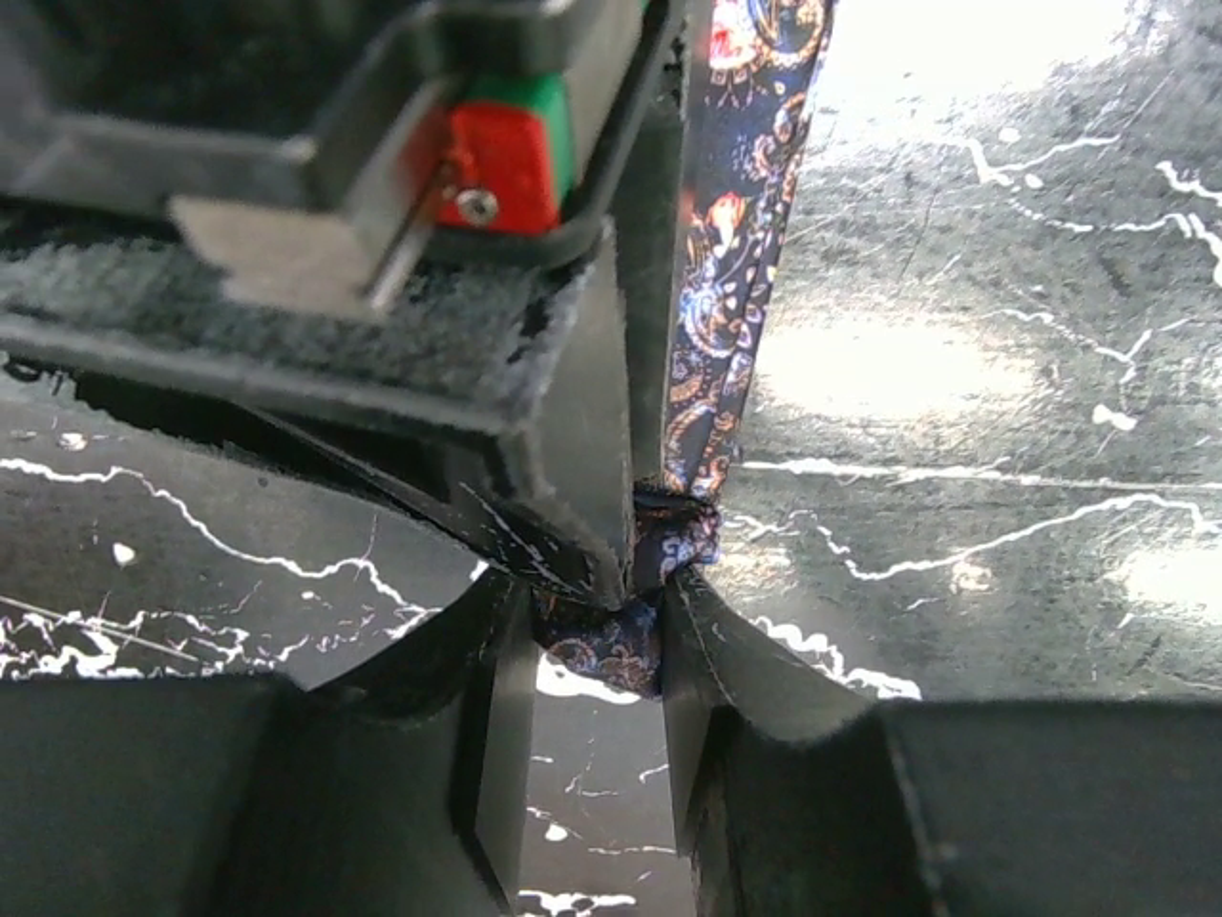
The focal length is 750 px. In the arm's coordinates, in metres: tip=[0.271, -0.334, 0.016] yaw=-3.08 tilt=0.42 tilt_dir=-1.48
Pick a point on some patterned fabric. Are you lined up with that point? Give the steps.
Patterned fabric: pixel (753, 90)
Spot straight below the gripper: (604, 562)
Offset right in the image ≈ 0.021 m
Offset up in the image ≈ 0.085 m
Image right, in the arm's axes = (cos(yaw), sin(yaw)) = (cos(-3.08), sin(-3.08)) = (-0.998, -0.062)
Image up, in the arm's axes = (-sin(yaw), cos(yaw)) = (0.062, -0.998)
Move = offset right × image right + offset up × image up = 0.021 × (-0.998, -0.062) + 0.085 × (0.062, -0.998) = (-0.016, -0.086) m
Target = tip + move = (0.271, -0.334) + (-0.016, -0.086) = (0.255, -0.420) m
Length of the move = √((-0.016)² + (-0.086)²) = 0.087 m
Lined up (within 0.02 m)? 0.087 ≥ 0.02, so no
